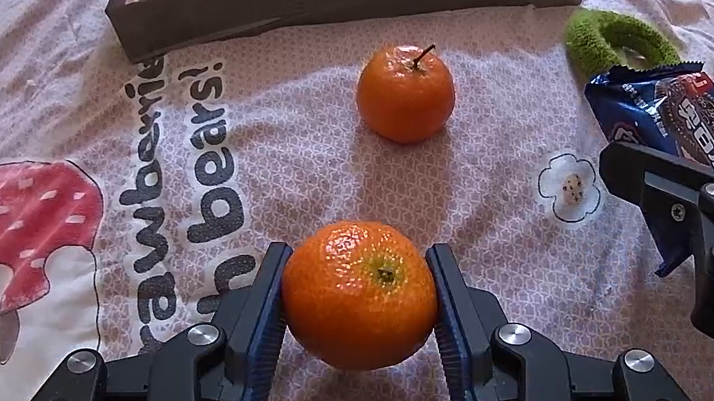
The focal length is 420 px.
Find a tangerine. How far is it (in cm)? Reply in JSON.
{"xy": [357, 289], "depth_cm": 9.0}
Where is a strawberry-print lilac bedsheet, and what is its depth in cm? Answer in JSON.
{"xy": [31, 194], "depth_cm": 14.7}
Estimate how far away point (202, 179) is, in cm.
15.7
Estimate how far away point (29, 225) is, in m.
0.137
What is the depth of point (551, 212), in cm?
15.1
